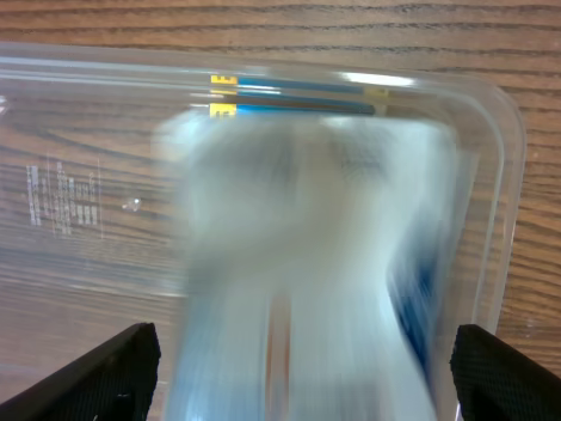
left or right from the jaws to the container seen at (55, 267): left
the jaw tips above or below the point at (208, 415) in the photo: above
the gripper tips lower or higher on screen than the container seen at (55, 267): lower
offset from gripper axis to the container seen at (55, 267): left by 14.7 cm, down by 5.9 cm
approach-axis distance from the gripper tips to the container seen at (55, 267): 12.1 cm
